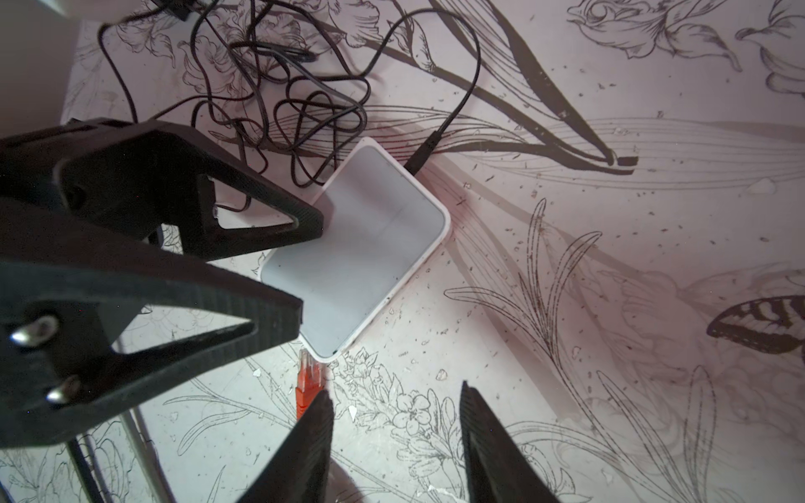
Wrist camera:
which way do i move the gripper sideways to get away from the switch near (x=362, y=261)?
Answer: Right
Camera directions only: what left/right, up/down and forward/back move takes the orange plug near (x=307, y=378) to the switch near (x=362, y=261)? Use inches.
Answer: Right by 1.3 inches / up by 2.6 inches / back by 0.5 inches
